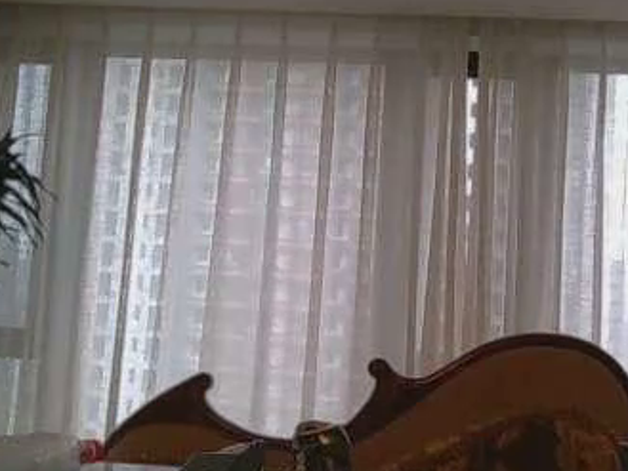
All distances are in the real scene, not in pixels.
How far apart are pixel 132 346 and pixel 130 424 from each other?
0.717 metres

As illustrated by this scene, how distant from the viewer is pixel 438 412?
221.5cm

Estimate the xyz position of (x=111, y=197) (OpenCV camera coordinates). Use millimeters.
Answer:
(-819, -152, 3211)

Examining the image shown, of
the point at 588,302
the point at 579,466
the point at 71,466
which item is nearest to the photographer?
the point at 71,466

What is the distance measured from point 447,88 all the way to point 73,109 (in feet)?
5.157

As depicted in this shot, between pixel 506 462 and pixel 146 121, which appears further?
pixel 146 121

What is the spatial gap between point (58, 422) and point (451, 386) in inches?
63.60

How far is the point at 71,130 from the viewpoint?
10.853 feet

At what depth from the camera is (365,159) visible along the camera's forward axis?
10.035 feet

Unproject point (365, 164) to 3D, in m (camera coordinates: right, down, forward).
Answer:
(0.216, -0.284, 3.054)

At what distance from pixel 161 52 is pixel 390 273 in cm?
134.5

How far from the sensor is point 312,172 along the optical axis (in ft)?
10.119

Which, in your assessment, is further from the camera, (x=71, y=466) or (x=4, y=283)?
(x=4, y=283)

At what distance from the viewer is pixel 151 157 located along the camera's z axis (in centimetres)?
320.7

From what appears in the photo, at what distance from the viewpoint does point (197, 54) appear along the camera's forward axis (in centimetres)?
325.0

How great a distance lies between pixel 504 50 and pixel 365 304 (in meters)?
1.195

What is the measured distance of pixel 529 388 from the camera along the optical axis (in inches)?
85.16

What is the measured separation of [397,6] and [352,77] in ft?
1.212

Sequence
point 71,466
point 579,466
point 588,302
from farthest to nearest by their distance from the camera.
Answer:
point 588,302 → point 579,466 → point 71,466

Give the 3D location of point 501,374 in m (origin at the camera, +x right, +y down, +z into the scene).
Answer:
(0.570, 0.424, 2.206)

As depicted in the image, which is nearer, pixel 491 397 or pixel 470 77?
pixel 491 397

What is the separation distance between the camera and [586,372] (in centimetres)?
215.6

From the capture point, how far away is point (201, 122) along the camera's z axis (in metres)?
3.196
